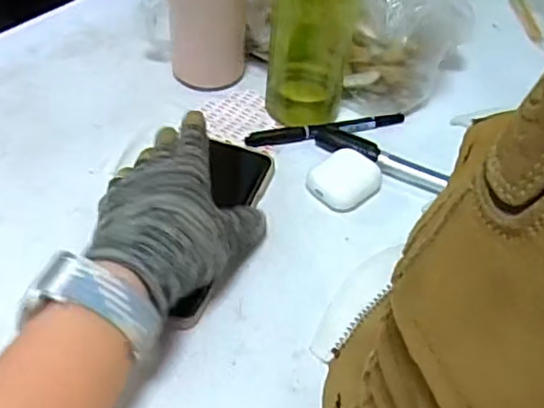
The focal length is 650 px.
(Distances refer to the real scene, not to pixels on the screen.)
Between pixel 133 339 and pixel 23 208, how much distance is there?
190mm

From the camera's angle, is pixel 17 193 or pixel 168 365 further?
pixel 17 193

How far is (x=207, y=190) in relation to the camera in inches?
16.08

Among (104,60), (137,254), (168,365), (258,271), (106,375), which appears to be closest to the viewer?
(106,375)

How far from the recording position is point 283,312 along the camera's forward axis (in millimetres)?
419

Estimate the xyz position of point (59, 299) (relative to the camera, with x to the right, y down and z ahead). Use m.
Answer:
(-0.102, 0.046, 0.319)

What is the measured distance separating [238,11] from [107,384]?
34.5 centimetres

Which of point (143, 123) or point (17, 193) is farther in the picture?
point (143, 123)

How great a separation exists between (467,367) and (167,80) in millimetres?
462

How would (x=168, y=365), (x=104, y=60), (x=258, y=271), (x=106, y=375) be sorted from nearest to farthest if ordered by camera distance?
(x=106, y=375), (x=168, y=365), (x=258, y=271), (x=104, y=60)

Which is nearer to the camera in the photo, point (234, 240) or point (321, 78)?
point (234, 240)

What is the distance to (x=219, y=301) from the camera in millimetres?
426

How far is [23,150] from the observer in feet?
1.70

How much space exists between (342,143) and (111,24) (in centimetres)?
27.4

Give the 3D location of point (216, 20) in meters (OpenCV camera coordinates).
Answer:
(-0.047, -0.153, 0.546)

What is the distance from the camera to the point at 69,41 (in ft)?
2.04

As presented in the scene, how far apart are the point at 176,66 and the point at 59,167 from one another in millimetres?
145

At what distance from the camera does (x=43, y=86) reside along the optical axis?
573 mm

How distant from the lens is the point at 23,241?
446 mm

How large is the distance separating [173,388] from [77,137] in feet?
0.80

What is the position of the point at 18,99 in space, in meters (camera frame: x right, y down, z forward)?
(-0.213, -0.087, 0.557)

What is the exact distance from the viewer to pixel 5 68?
58.3 centimetres

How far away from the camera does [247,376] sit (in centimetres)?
38.8
